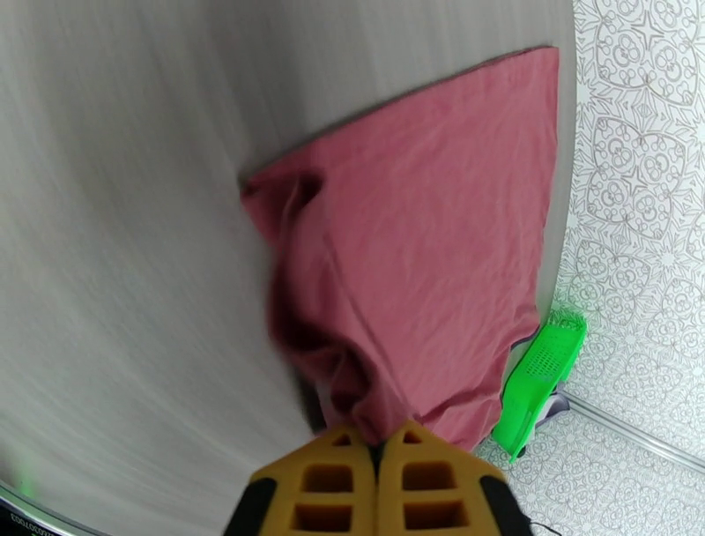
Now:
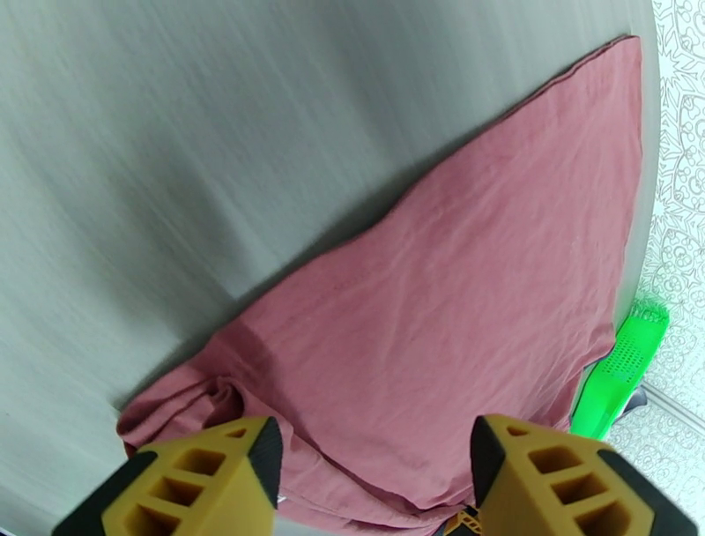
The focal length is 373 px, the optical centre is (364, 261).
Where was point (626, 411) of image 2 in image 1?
[548, 416]
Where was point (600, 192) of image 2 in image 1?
[512, 187]
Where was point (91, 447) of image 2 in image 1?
[95, 320]
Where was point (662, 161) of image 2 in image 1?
[575, 177]
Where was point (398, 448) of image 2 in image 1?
hidden
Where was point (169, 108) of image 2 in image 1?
[245, 48]
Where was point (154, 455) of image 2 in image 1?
on the gripper
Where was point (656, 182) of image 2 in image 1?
[570, 194]
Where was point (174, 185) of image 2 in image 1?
[236, 97]
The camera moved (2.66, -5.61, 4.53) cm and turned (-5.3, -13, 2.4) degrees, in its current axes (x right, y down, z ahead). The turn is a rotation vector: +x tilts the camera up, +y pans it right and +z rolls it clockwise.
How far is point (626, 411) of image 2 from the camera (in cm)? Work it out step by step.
Match in image 1: (548, 416)
Lens distortion: too large to triangulate
Depth by eye ~ 64.5 cm
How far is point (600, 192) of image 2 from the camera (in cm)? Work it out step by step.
Match in image 1: (512, 187)
Lens distortion: too large to triangulate
Depth by eye ~ 24.8 cm
